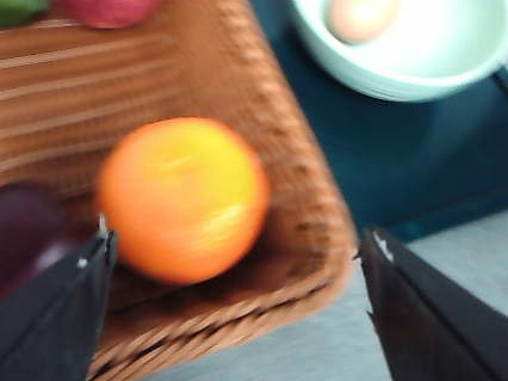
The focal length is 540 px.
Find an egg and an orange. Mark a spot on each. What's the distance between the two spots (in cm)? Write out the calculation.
Egg: at (365, 5), depth ≈ 35.6 cm
Orange: at (183, 194), depth ≈ 23.1 cm
Difference across the image ≈ 14.9 cm
Depth difference = 35.6 − 23.1 = 12.5 cm
Distance = √(difference across the image² + depth difference²) = √(14.9² + 12.5²) = 19.4 cm
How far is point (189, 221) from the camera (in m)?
0.227
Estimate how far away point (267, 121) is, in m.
0.276
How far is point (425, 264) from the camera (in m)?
0.107
